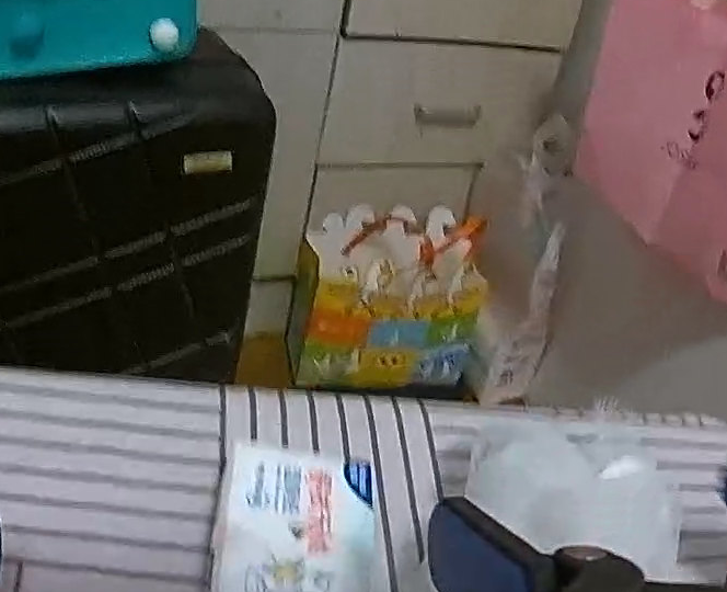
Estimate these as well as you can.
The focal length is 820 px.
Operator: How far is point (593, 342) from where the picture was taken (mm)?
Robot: 1095
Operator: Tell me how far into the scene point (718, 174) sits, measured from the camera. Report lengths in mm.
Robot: 750
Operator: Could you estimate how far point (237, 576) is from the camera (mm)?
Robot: 195
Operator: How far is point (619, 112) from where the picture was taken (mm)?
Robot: 877
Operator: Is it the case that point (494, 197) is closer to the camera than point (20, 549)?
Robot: no
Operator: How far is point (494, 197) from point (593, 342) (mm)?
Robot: 244
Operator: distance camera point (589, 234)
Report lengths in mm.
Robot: 1085
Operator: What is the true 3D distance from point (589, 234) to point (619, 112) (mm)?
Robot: 240
